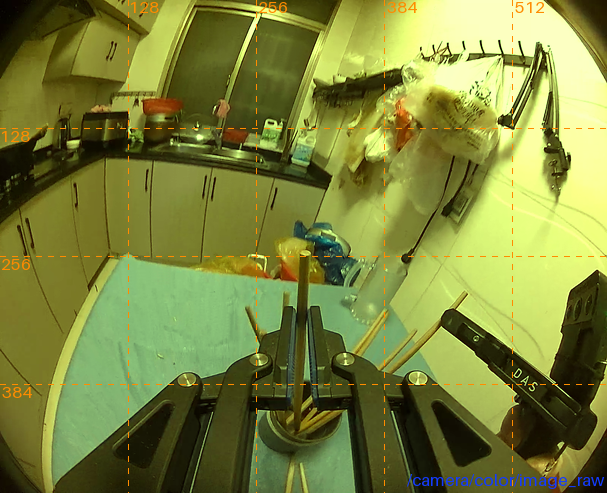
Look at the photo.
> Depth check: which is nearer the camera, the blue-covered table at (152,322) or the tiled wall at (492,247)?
The blue-covered table.
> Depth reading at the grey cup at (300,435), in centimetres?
20.1 centimeters.
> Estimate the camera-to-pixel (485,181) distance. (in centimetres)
47.4 centimeters.
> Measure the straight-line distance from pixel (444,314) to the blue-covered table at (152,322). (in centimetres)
44.8 centimeters.
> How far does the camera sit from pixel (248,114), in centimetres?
150.4 centimeters.
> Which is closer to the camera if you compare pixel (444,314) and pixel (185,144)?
Pixel (444,314).
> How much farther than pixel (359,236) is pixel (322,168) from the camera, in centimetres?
52.9 centimeters.
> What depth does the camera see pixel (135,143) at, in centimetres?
123.1 centimeters.
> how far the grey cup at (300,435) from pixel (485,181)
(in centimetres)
70.3 centimeters.
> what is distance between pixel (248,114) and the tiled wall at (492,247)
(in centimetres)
171.4 centimeters.
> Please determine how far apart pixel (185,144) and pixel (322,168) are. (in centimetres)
103.3 centimeters.
